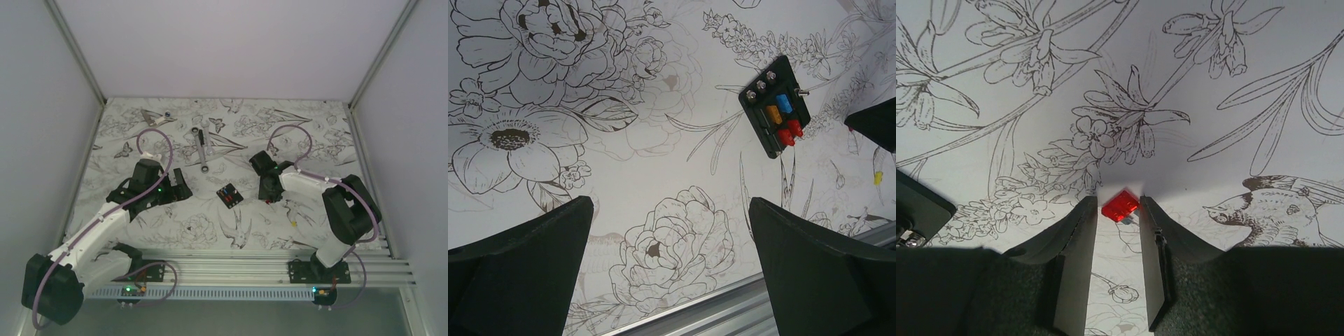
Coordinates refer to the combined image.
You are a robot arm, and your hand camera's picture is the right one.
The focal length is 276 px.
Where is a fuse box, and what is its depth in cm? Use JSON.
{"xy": [914, 205], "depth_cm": 14.3}
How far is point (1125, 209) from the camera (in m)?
0.153
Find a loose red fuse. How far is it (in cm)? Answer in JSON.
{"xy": [1120, 204], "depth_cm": 15.2}
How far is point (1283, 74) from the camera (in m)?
0.121
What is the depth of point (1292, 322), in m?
0.030
